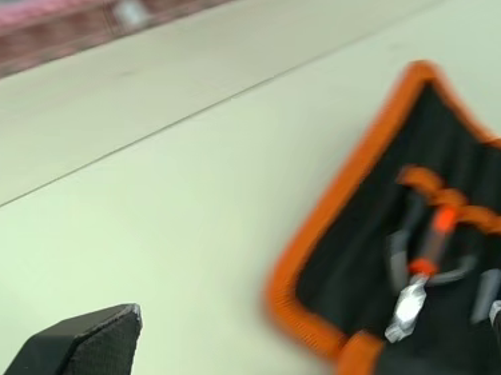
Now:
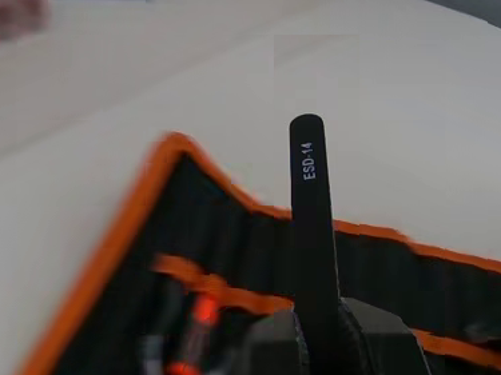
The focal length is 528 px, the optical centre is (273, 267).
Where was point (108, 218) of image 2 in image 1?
[356, 137]
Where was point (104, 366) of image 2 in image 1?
[356, 253]
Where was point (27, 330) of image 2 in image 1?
[293, 217]
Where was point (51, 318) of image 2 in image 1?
[311, 211]
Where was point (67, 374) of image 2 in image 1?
[326, 255]
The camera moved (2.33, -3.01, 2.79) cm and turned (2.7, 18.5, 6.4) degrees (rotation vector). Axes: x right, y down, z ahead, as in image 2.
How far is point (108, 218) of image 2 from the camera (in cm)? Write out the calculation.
Match in image 1: (356, 137)
Lens distortion: small
Corrected for the turn = (356, 137) rotated by (-2.7, -18.5, -6.4) degrees = (171, 164)
Parallax in x = 171 - 108 = 63 px
Pixels from centre = 171 - 273 = -102 px
Depth = (focal length · move right - pixels from centre · move ahead) / parallax = (528 · 2.33 - (-102) · 2.79) / 63 = (1230.24 - (-284.58)) / 63 = 1514.82 / 63 = 24.0 cm
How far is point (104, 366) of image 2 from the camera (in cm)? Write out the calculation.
Match in image 1: (356, 253)
Lens distortion: small
Corrected for the turn = (356, 253) rotated by (-2.7, -18.5, -6.4) degrees = (184, 278)
Parallax in y = 278 - 366 = -88 px
Pixels from centre = 278 - 267 = 11 px
Depth = (focal length · move down - pixels from centre · move ahead) / parallax = (528 · (-3.01) - 11 · 2.79) / (-88) = (-1589.28 - 30.69) / (-88) = -1619.97 / (-88) = 18.4 cm
